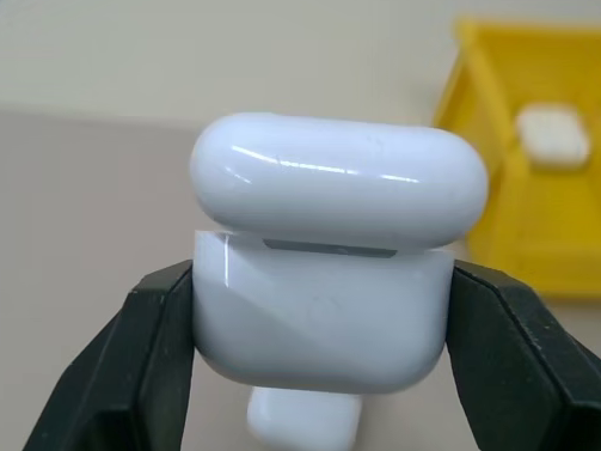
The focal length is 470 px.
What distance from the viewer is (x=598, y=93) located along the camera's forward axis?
31.9 centimetres

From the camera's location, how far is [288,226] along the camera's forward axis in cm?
7.9

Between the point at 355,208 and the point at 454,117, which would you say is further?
the point at 454,117

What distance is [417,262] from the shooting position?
0.088 m

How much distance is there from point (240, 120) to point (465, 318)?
0.177 feet

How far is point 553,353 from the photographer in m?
0.066

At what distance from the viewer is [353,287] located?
86 mm

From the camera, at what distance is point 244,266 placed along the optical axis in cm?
8.6

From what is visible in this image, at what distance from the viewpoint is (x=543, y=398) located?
63 millimetres

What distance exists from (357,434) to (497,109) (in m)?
0.173

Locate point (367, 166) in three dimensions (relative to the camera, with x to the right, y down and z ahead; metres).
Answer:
(0.011, -0.009, 0.078)

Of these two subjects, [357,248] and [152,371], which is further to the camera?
[357,248]

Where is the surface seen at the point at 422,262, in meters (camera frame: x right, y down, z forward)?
(0.022, 0.007, 0.088)

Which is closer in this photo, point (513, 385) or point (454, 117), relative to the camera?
point (513, 385)

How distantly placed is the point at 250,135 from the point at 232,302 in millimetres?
30

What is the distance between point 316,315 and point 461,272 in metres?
0.030

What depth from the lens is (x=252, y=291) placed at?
8.6cm
